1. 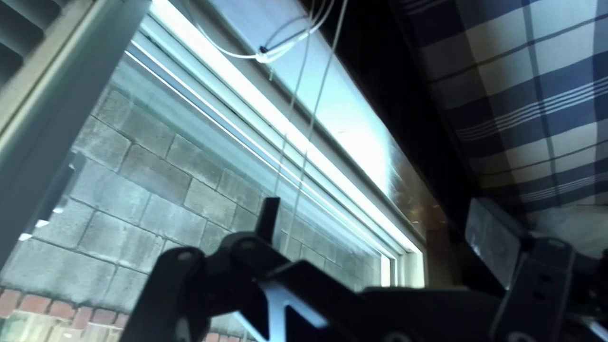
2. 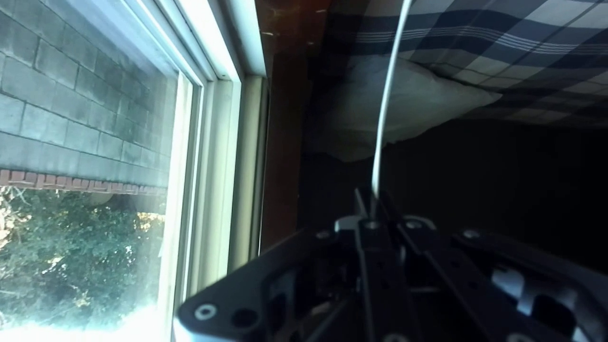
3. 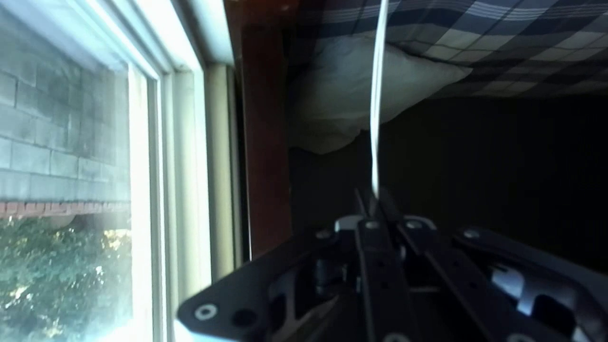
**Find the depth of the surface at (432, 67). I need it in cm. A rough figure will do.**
101 cm

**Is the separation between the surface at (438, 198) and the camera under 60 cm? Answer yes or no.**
No

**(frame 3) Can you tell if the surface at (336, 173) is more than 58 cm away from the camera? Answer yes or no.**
Yes

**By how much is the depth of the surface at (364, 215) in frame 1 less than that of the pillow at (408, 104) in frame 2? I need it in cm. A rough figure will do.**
35 cm

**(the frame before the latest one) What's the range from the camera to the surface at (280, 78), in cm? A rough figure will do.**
42 cm

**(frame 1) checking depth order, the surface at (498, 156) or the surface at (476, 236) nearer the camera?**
The surface at (476, 236)

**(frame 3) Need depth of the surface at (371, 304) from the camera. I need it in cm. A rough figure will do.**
8 cm

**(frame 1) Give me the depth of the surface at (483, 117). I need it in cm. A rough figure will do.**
68 cm

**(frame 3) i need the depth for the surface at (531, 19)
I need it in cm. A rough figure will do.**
79 cm

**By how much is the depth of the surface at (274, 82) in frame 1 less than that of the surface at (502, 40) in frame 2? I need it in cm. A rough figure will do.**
38 cm

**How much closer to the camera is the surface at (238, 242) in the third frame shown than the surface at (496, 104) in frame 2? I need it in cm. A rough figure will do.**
65 cm

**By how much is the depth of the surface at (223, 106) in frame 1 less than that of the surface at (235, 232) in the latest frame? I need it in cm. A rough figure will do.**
11 cm

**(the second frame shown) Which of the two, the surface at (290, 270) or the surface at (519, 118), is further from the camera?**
The surface at (519, 118)

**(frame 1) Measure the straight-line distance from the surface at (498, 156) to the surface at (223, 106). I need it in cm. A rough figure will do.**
64 cm

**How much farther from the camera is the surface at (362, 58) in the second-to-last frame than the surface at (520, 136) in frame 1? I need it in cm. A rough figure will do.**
19 cm

